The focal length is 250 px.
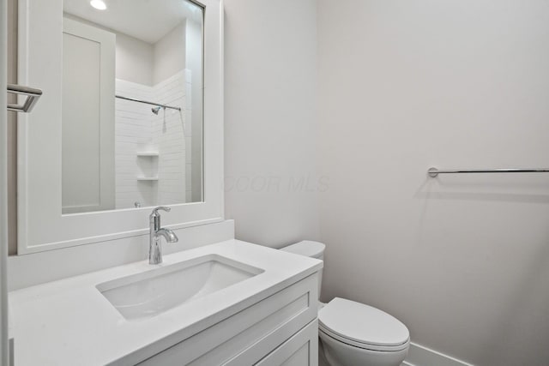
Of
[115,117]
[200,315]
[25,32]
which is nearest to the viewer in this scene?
[200,315]

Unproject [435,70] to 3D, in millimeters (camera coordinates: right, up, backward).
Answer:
(867, 605, -1362)

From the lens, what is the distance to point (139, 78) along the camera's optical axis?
3.11ft

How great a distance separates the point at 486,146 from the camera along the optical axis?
4.05ft

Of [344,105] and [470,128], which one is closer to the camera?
[470,128]

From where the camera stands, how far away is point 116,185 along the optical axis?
89cm

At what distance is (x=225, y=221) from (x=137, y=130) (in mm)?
516

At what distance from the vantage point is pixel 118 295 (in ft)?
2.43

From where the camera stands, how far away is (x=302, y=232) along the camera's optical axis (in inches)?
65.3

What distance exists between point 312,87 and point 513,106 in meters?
1.08

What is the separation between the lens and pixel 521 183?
1163mm

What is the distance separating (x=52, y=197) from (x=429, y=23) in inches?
73.2

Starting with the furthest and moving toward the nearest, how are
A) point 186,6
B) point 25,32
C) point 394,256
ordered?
1. point 394,256
2. point 186,6
3. point 25,32

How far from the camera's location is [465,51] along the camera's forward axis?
4.22ft

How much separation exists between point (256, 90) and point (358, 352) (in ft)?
4.36

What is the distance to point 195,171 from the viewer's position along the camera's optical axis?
110 centimetres

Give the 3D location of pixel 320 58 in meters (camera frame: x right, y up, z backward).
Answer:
(0.33, 0.89, -1.81)

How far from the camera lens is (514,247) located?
3.87ft

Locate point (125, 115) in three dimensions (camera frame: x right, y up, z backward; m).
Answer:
(-0.54, 0.24, -0.91)

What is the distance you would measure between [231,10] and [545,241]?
180cm

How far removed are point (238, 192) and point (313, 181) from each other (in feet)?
2.27

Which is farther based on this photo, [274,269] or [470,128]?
[470,128]

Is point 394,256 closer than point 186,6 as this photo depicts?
No
